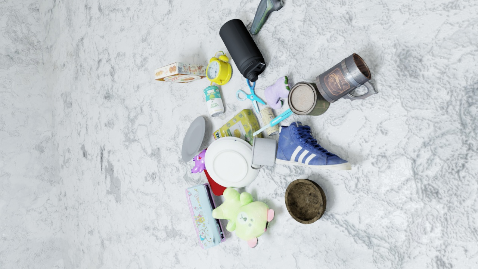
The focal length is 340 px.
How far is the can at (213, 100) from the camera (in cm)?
119.9
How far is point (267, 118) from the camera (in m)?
1.019
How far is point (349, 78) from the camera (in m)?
0.807
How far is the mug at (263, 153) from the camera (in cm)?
102.5
